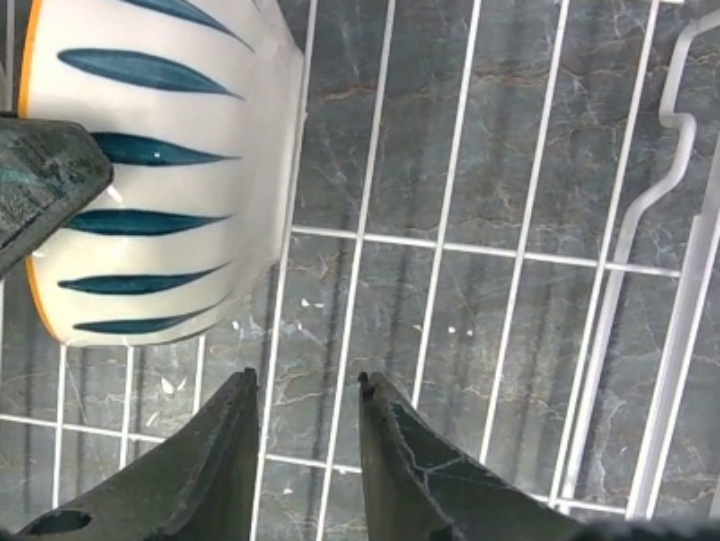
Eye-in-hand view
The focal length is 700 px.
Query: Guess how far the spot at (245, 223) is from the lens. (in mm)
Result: 160 mm
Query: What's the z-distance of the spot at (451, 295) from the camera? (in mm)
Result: 286 mm
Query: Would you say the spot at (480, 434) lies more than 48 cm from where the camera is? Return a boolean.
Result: false
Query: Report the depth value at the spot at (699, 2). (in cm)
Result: 26.6 cm
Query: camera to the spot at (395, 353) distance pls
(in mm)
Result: 290 mm
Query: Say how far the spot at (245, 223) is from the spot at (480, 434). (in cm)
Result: 17.1 cm
